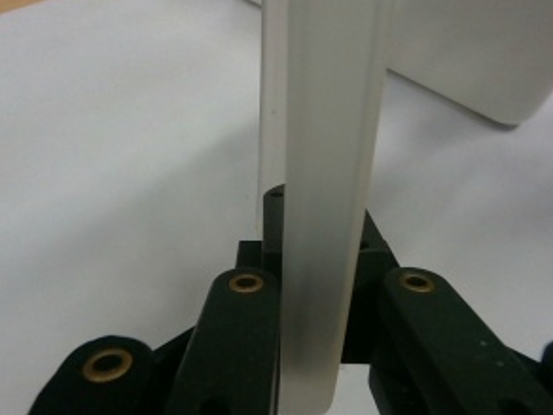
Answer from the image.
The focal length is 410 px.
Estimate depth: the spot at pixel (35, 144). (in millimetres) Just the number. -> 237
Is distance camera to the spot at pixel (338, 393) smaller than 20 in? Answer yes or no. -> yes
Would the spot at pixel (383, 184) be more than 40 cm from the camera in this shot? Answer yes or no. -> no
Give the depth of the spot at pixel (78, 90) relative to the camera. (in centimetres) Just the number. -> 27.1
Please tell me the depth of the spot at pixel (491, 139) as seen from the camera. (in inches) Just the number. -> 10.8
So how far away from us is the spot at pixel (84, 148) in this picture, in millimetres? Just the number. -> 239
